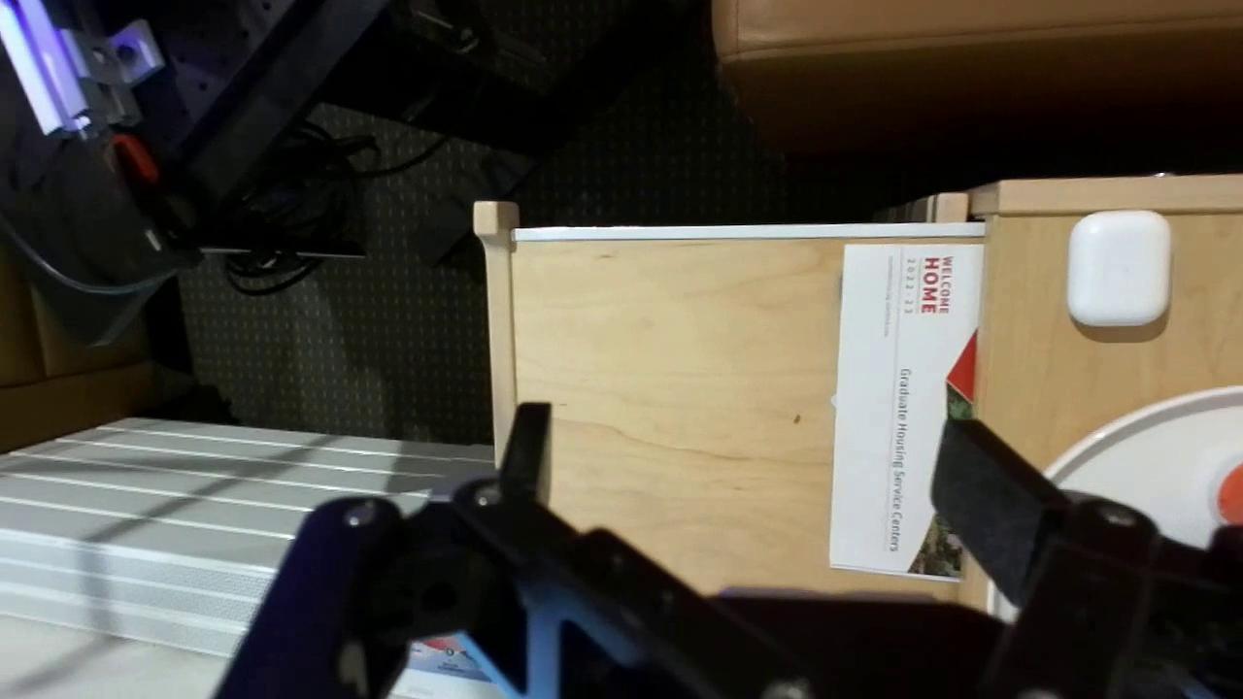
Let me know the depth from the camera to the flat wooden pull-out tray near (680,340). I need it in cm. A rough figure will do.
50 cm
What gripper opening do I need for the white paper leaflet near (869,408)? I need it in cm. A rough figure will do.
7 cm
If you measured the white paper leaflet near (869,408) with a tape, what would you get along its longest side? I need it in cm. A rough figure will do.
22 cm
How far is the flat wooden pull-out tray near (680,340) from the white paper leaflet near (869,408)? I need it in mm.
133 mm
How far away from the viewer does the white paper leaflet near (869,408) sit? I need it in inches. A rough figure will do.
18 in
